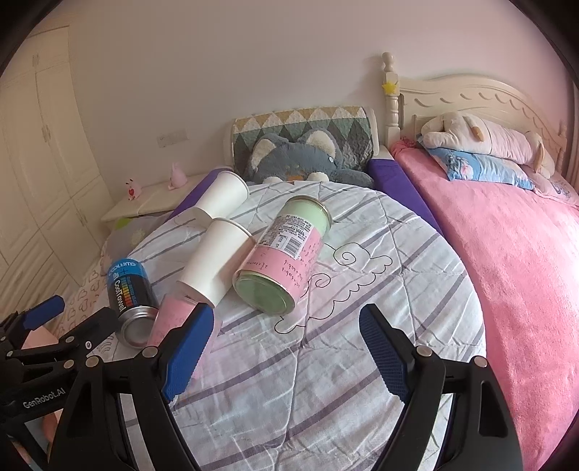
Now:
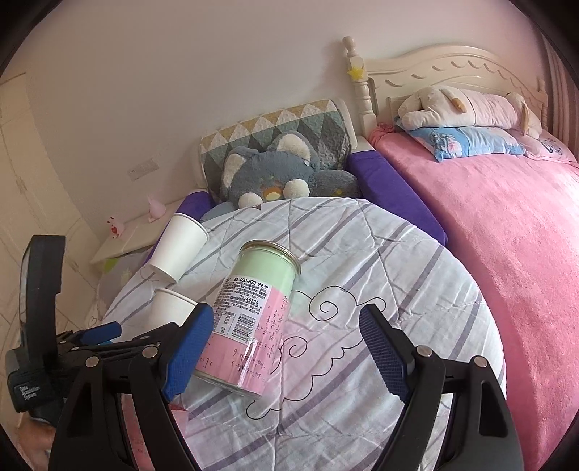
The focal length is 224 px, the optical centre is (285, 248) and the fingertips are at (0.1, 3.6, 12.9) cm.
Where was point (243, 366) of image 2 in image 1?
[289, 273]
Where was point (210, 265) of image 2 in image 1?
[247, 219]
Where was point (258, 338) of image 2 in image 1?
[301, 257]
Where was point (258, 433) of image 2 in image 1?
[283, 346]
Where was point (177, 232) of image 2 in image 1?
[225, 183]
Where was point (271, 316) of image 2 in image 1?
[311, 246]
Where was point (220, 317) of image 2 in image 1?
[274, 237]
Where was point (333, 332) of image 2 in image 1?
[351, 274]
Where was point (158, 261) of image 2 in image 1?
[204, 204]
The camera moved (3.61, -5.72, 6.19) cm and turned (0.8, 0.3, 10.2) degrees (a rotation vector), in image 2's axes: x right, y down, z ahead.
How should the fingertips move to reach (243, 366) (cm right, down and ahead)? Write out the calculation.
Same point in image 1: (289, 273)
Lens distortion: too large to triangulate
Estimated depth: about 13.7 cm
Right of the camera: about -2.9 cm
Down from the camera: about 8.2 cm
From the fingertips = (right, down, depth) - fingertips = (-2.9, 8.2, 13.7) - (0.1, 3.6, 12.9) = (-3.0, 4.6, 0.8) cm
Between the fingers? no
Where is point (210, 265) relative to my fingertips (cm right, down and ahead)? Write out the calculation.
Same point in image 1: (247, 219)
Lens distortion: small
Without the rotation = (247, 219) rotated by (-0.8, -0.3, -10.2) degrees = (242, 229)
Parallax in y = 229 - 265 = -36 px
Pixels from centre = 229 - 248 = -19 px
Depth = (focal length * move down - pixels from centre * move ahead) / parallax = (224 * (-5.72) - (-19) * 6.19) / (-36) = (-1281.28 - (-117.61)) / (-36) = -1163.67 / (-36) = 32.3 cm
Right of the camera: about -11.2 cm
Down from the camera: about 2.5 cm
From the fingertips = (right, down, depth) - fingertips = (-11.2, 2.5, 32.3) - (0.1, 3.6, 12.9) = (-11.3, -1.1, 19.4) cm
Between the fingers? no
